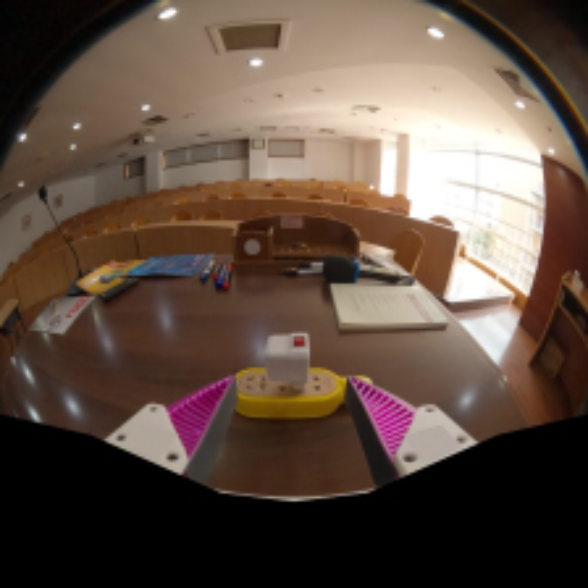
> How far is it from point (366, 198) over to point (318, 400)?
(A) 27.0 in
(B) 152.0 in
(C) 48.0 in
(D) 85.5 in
B
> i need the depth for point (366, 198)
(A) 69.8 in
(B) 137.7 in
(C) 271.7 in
B
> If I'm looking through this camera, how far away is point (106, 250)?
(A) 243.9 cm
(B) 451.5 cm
A
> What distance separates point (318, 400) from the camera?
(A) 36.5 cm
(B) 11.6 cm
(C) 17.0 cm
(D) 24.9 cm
D
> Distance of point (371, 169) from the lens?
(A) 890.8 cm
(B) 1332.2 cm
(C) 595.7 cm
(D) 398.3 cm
C
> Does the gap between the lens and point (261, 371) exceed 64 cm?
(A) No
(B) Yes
A
